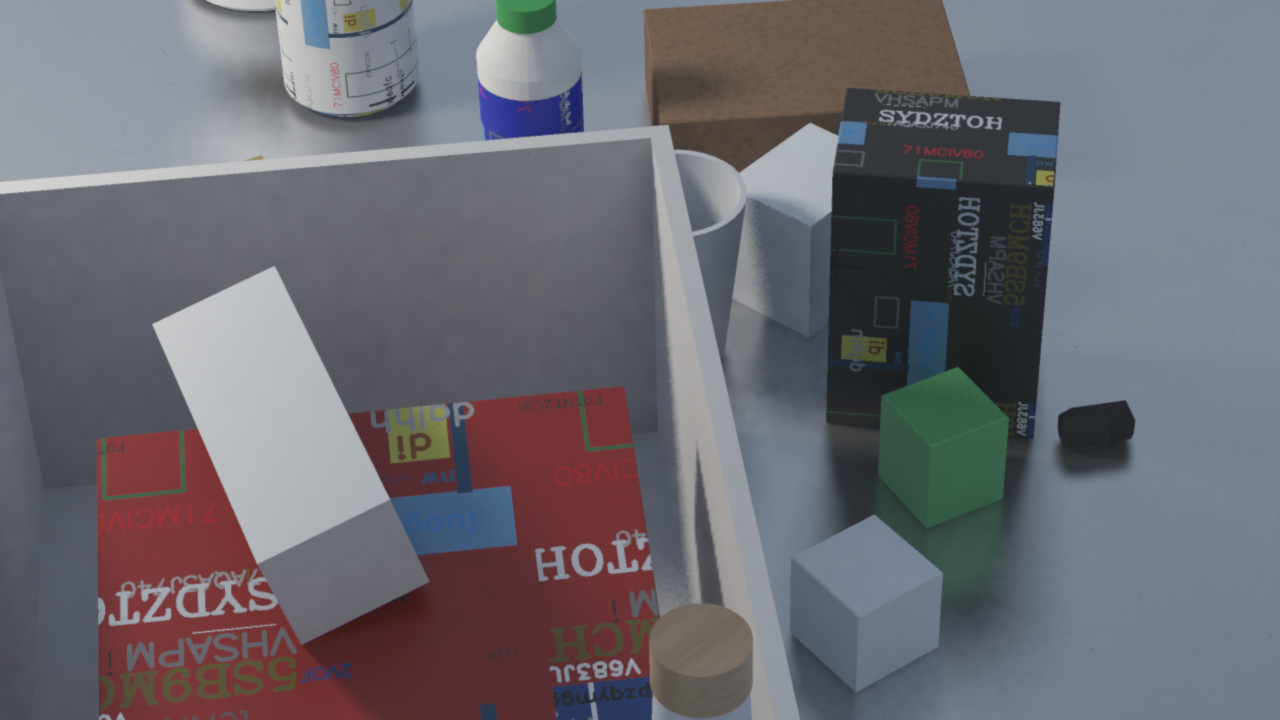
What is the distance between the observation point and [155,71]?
5.349 feet

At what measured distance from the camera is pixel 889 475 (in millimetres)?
1350

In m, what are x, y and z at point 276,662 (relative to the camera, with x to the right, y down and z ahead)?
(-0.137, 0.114, 1.117)

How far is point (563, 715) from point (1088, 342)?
17.14 inches

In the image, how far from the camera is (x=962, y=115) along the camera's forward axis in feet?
4.362

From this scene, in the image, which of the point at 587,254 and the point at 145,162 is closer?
the point at 587,254

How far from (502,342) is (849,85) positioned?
279 mm

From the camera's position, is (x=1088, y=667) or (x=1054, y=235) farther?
(x=1054, y=235)

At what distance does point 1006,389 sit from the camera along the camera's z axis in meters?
1.362

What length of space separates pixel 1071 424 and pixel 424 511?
1.141 ft

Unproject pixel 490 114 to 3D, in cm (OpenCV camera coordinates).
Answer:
(-7.5, -12.4, 150.1)

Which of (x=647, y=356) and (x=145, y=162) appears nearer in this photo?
(x=647, y=356)

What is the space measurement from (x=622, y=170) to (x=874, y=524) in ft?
0.614

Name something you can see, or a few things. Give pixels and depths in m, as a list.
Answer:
- block (865,602): 1.234 m
- bottle (529,73): 1.477 m

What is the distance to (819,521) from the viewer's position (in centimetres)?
133.9

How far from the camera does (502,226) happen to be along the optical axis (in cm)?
129.9

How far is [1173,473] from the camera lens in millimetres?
1359

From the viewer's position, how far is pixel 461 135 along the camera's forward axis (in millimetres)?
1578
